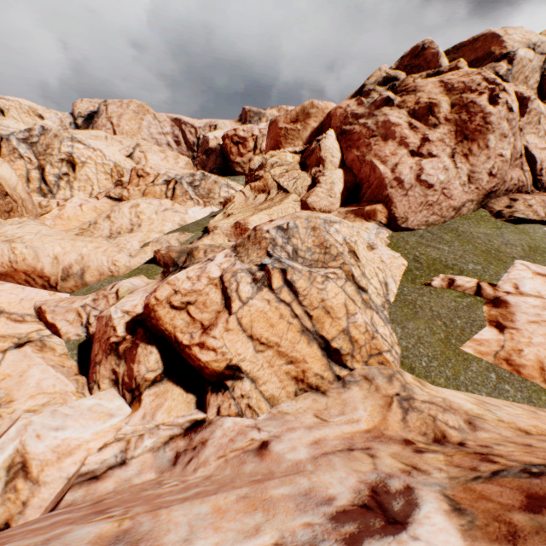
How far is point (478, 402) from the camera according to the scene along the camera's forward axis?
5.41m

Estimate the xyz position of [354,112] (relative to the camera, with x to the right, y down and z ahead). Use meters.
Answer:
(3.98, -7.86, 13.34)

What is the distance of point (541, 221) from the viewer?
973cm

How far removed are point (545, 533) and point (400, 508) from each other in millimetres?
1004

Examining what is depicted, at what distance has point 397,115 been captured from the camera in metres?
11.5

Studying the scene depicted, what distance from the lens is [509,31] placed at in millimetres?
13148

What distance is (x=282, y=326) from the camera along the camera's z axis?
6.06 m

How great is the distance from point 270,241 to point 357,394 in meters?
3.94

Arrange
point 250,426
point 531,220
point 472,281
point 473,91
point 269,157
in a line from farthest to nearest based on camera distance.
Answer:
point 269,157
point 473,91
point 531,220
point 472,281
point 250,426

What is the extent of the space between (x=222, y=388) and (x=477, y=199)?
10757mm

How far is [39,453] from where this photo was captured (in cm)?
454

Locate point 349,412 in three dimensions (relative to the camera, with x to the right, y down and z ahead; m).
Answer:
(1.47, 2.69, 5.27)

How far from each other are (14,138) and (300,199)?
4701 centimetres

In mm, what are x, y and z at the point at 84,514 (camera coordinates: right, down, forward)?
(-2074, 2645, 2996)

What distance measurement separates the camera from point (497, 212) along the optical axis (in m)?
9.73

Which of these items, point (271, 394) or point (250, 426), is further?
point (271, 394)

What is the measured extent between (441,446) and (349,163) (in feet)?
37.0

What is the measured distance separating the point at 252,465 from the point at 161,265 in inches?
310

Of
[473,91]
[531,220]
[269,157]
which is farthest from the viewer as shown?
[269,157]

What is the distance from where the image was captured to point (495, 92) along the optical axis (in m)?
9.94

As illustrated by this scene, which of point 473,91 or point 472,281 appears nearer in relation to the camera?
point 472,281

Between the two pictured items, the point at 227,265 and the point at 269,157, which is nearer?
the point at 227,265

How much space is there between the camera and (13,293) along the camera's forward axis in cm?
888
